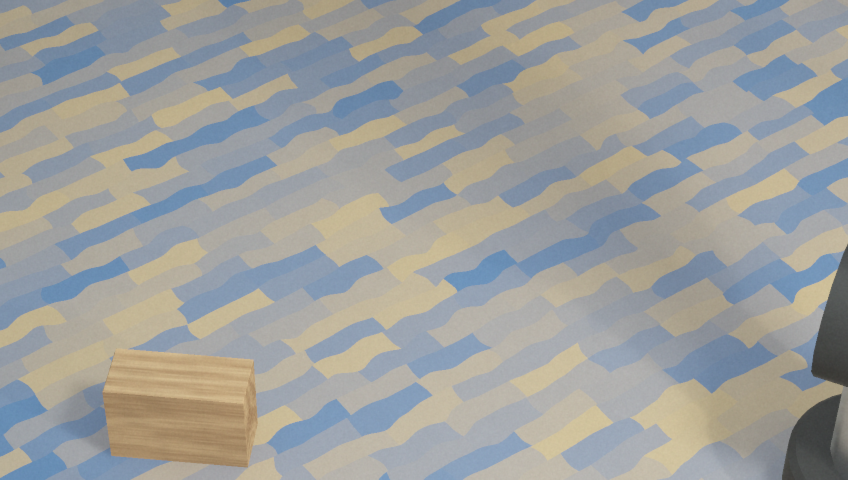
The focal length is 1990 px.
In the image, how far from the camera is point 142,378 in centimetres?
114.9

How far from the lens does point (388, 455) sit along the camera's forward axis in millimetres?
1180

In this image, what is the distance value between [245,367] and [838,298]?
1.126 feet

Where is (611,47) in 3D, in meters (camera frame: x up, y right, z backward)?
(0.143, 0.140, -1.484)

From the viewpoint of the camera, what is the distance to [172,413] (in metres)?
1.147

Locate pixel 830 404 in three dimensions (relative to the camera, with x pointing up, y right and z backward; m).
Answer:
(-0.096, 0.238, -1.167)

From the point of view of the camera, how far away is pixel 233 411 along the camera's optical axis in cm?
114.0

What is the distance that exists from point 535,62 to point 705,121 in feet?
0.448

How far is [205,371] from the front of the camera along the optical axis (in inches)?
45.40

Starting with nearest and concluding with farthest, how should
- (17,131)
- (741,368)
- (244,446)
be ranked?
(244,446)
(741,368)
(17,131)

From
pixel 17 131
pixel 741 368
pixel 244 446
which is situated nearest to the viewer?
pixel 244 446

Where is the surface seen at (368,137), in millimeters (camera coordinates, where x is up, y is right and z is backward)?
(72, -39, -1402)

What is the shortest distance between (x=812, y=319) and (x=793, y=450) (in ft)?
0.495

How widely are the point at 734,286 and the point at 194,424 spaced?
370 millimetres

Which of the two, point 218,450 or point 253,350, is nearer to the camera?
point 218,450

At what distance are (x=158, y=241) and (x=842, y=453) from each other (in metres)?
0.472

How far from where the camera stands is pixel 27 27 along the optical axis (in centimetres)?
149.6

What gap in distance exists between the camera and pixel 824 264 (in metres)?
1.309

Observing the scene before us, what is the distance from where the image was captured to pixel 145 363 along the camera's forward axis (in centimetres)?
115.8

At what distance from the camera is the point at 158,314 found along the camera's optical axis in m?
1.268

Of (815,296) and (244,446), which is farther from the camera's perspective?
(815,296)

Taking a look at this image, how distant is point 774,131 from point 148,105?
44.6 centimetres
